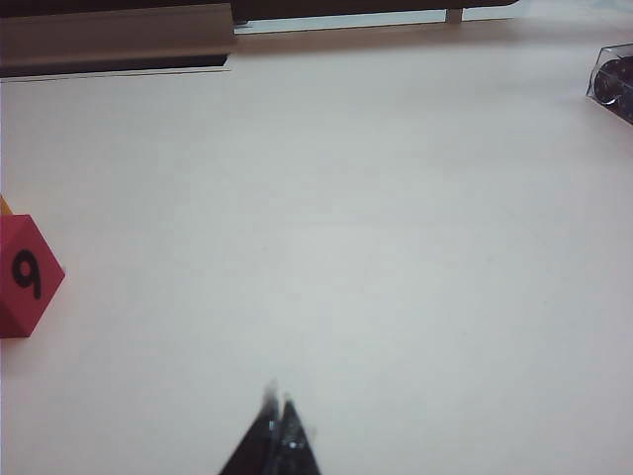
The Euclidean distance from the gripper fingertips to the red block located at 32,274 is 24 cm.
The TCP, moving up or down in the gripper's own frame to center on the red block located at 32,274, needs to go 8 cm down.
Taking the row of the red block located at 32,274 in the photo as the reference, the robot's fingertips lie below it.
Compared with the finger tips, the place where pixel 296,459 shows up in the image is lower.
